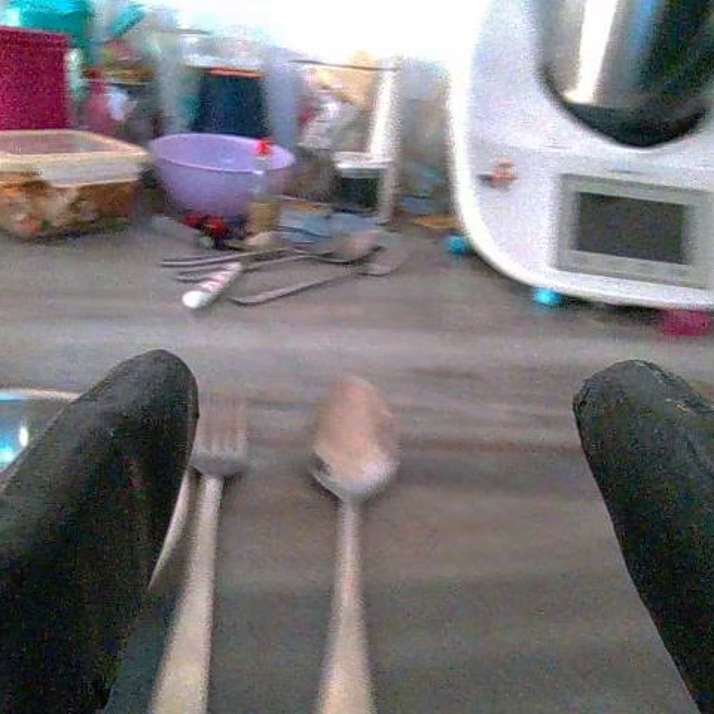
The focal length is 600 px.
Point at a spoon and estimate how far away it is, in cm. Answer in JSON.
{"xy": [357, 430], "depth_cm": 28.0}
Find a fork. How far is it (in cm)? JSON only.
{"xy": [217, 460], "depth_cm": 25.9}
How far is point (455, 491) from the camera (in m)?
0.259
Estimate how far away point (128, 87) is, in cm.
65.5
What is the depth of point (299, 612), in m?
0.196
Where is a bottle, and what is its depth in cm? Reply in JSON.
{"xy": [264, 204], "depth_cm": 54.2}
